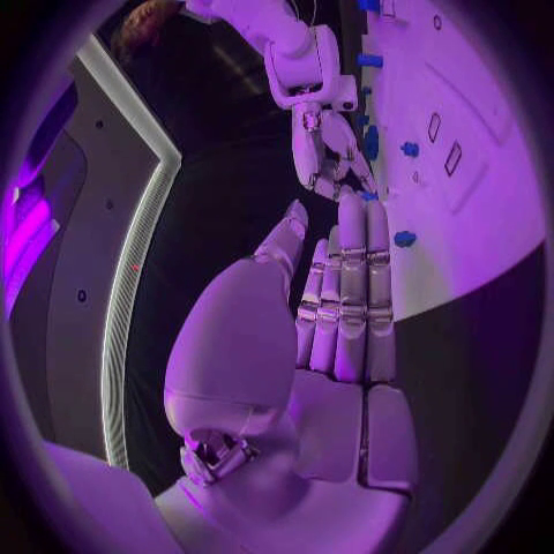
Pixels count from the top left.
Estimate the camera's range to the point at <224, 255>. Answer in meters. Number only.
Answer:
0.847
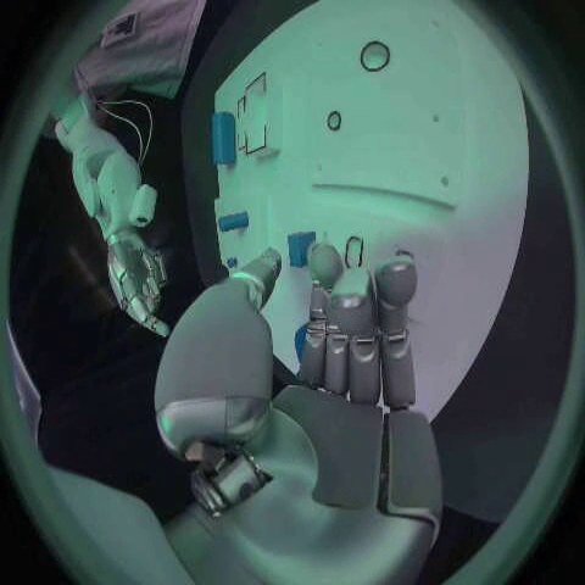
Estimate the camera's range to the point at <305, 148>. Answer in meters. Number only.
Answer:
0.129
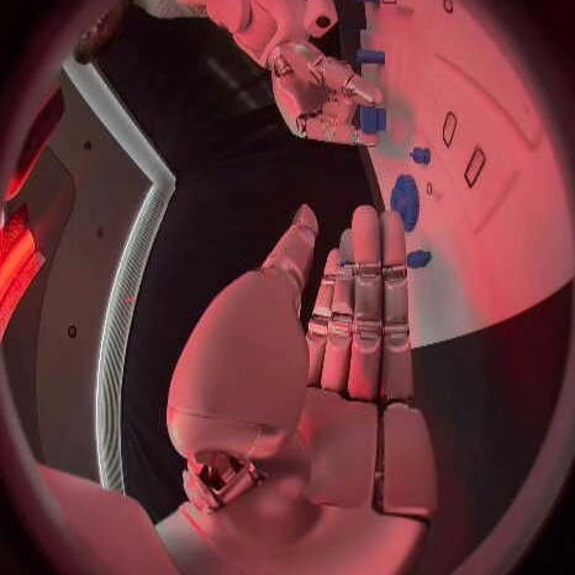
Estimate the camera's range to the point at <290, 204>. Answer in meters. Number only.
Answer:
0.872
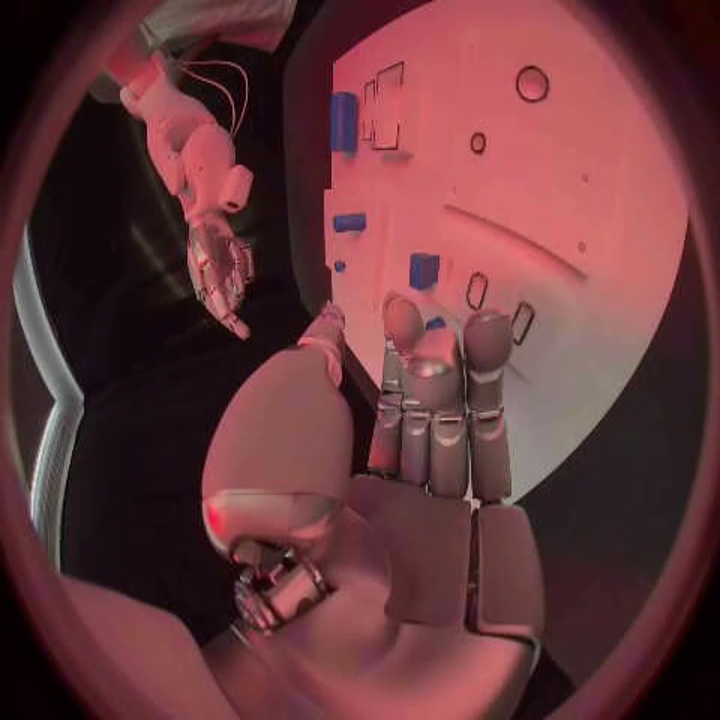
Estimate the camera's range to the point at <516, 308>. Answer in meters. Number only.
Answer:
0.112
